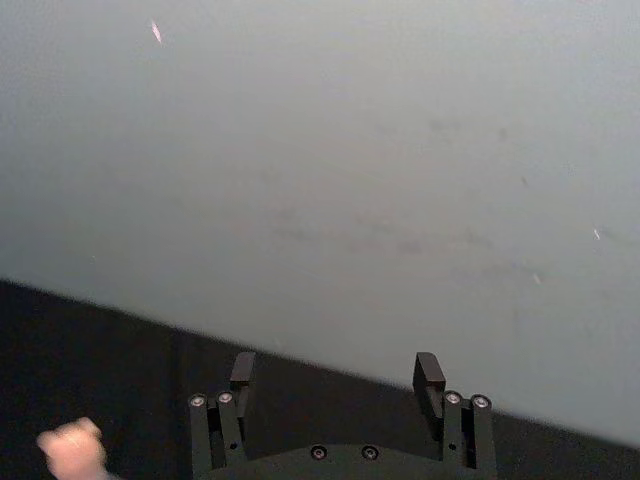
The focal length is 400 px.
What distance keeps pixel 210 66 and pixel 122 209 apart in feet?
0.733

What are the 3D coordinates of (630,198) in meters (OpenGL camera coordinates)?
(0.259, 0.035, -0.323)

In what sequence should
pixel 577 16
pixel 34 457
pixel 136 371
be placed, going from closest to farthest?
pixel 577 16, pixel 34 457, pixel 136 371

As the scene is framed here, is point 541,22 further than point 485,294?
No

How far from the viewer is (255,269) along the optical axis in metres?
0.468

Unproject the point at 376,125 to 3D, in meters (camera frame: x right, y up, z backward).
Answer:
(0.055, 0.108, -0.370)

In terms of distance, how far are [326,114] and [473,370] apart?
308mm

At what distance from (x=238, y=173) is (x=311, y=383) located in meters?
0.248

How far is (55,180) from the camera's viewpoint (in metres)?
0.529

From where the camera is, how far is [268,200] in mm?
434

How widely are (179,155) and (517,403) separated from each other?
0.462 meters

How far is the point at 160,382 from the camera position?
428 mm

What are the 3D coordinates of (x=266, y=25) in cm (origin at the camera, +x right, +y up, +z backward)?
(-4.9, 20.5, -37.3)

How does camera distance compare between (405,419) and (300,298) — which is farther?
(300,298)

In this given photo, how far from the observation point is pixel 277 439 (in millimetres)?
367

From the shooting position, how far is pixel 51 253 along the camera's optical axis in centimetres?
57.8

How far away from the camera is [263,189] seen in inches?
16.98

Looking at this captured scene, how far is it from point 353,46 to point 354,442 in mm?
366

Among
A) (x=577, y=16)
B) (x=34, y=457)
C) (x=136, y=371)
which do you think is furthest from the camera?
(x=136, y=371)

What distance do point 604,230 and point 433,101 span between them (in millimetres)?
185

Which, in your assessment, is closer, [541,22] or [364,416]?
[541,22]

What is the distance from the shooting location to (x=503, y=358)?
404mm

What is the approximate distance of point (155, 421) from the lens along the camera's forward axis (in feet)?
1.243
